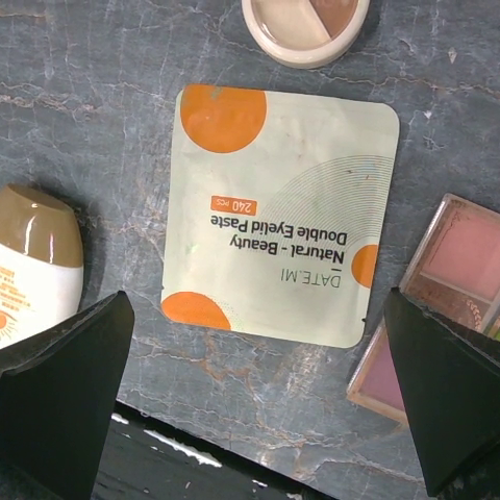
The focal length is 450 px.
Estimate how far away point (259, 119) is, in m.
0.198
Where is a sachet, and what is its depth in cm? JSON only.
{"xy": [281, 208], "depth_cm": 20.4}
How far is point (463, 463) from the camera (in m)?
0.093
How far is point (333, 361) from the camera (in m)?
0.220
